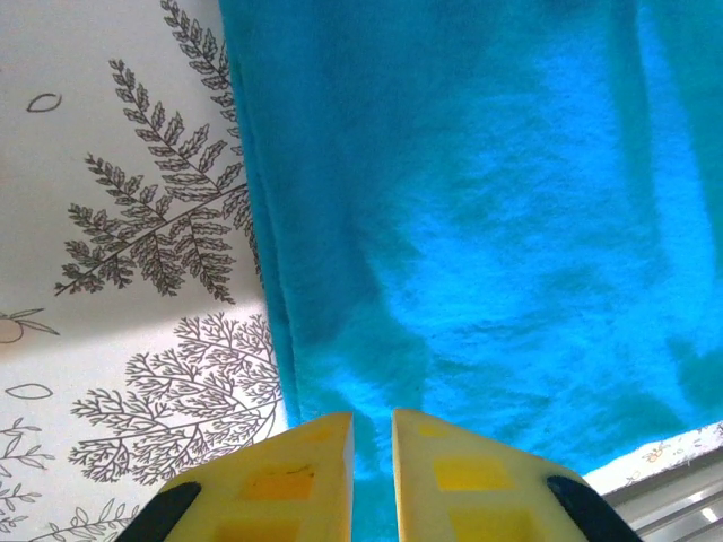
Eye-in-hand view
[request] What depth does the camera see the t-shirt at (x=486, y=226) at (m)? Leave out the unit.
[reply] 0.130
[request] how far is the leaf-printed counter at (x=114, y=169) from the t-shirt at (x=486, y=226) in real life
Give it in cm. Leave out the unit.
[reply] 9.8
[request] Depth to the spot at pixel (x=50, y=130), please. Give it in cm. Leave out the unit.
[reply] 9.2
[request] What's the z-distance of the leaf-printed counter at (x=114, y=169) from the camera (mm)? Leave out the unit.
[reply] 99
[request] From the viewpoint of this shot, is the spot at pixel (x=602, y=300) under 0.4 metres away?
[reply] Yes.
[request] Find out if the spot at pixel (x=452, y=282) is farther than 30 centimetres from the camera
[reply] No.
